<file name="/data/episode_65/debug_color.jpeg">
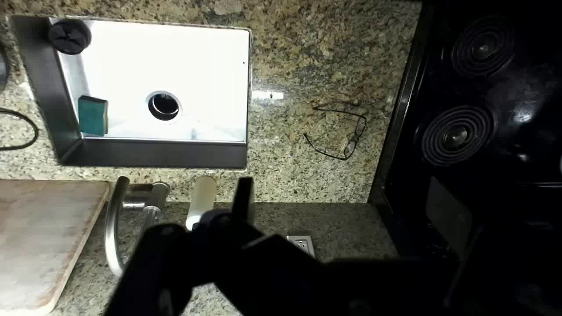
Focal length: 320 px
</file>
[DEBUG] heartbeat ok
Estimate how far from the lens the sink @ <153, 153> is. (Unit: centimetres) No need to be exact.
102
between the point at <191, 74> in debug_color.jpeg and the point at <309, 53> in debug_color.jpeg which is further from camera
point at <191, 74> in debug_color.jpeg
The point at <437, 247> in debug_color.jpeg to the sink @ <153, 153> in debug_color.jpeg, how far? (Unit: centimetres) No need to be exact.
87
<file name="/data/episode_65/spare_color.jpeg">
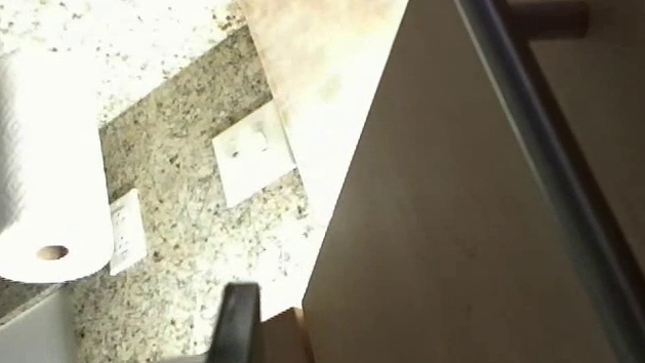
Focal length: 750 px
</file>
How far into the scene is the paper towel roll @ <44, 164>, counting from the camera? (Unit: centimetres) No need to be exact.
98
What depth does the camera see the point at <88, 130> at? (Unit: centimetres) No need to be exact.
107
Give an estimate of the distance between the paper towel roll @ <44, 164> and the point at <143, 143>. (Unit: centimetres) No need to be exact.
22
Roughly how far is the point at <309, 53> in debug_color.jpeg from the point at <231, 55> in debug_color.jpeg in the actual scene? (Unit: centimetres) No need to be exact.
25
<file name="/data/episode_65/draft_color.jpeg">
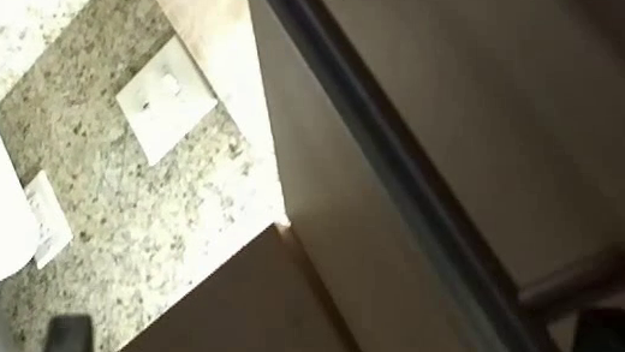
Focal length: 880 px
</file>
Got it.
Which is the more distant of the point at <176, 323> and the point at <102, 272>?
point at <102, 272>
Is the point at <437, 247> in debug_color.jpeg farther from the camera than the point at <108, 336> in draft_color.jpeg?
no
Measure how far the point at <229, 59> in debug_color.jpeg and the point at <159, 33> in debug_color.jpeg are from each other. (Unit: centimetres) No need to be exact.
20
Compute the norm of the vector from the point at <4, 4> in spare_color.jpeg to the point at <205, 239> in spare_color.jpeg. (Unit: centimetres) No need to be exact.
39
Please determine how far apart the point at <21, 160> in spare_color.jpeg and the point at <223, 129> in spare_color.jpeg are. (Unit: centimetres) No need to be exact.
27
